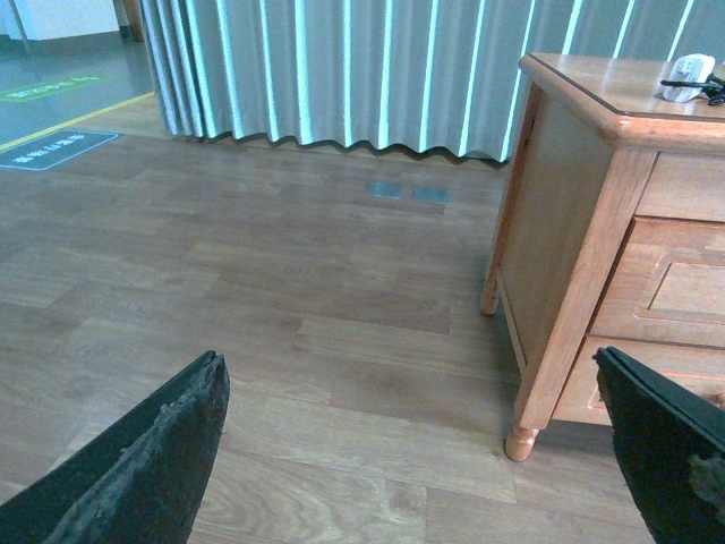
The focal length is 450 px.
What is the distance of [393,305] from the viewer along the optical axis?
3.330 feet

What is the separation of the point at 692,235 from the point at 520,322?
0.298 m

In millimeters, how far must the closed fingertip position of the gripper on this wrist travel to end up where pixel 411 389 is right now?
731

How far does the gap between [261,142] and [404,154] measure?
0.627 metres

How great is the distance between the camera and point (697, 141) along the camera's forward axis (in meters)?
0.376

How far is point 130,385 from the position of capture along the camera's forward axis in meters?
0.792

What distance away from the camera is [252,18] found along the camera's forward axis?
1.671m

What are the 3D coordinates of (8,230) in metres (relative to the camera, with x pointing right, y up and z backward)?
(-0.978, 0.133, -1.236)

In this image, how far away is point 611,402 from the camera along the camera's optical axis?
0.304 feet

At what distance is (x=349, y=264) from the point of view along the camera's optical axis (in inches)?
45.34

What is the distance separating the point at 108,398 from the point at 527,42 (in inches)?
66.97

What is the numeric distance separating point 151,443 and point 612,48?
192.6cm

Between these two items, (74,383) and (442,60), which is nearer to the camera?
(74,383)

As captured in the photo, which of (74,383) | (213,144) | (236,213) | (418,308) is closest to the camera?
(74,383)

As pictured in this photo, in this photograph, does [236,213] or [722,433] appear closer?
[722,433]

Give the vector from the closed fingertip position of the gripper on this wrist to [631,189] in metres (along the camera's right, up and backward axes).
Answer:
(0.241, 0.101, -0.317)

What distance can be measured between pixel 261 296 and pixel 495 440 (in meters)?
0.581

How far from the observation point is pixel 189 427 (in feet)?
0.264

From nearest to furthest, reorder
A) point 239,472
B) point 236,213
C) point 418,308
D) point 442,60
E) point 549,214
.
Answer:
point 549,214 < point 239,472 < point 418,308 < point 236,213 < point 442,60

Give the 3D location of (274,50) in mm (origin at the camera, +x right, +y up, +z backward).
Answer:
(-334, 870, -1711)

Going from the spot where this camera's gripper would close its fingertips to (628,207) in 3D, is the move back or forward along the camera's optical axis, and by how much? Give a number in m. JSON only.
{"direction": "forward", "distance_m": 0.327}

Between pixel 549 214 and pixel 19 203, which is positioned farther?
pixel 19 203

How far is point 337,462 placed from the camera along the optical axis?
674 mm

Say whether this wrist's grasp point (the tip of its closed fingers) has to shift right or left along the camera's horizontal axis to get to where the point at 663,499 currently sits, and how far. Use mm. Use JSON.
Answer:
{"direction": "right", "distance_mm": 43}

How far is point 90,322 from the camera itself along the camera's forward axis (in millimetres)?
931

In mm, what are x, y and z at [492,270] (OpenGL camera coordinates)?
(270, 18, -938)

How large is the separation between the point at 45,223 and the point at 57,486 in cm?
150.0
